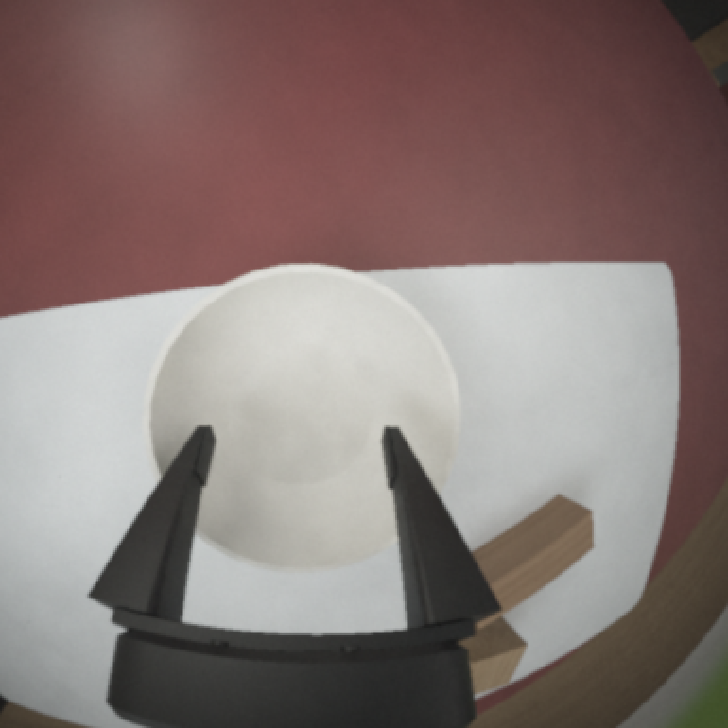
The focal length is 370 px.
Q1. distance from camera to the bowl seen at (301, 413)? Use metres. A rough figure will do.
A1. Close to 0.17 m.

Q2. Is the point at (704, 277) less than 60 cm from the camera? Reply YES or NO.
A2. YES

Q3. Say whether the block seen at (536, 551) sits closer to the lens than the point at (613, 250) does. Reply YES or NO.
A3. YES

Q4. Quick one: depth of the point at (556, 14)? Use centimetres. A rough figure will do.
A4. I'd say 22 cm.

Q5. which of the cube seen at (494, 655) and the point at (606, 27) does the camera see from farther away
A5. Probably the point at (606, 27).

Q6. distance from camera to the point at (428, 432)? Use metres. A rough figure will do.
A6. Close to 0.17 m.

